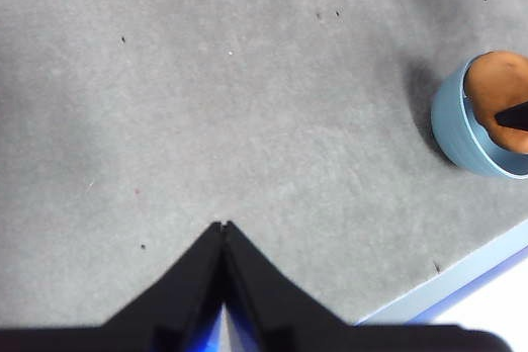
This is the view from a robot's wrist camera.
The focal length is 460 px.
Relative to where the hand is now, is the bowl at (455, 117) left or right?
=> Right
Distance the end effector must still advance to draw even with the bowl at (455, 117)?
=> 0.289 m
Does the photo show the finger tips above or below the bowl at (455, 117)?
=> Below
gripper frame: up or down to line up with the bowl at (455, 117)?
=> Down
